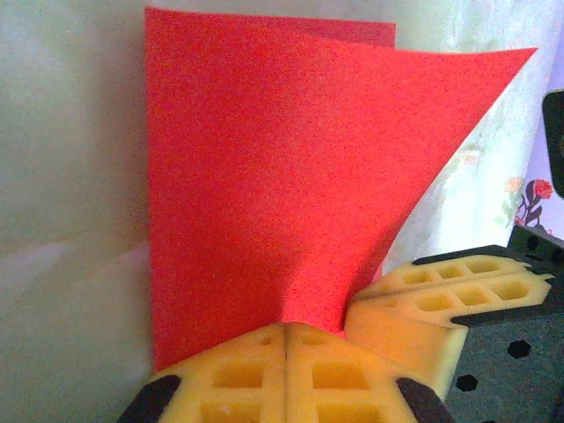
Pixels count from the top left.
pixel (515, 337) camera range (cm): 9.5
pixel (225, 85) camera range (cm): 6.0
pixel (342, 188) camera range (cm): 9.2
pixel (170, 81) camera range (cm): 5.4
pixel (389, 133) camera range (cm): 9.2
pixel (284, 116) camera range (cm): 7.1
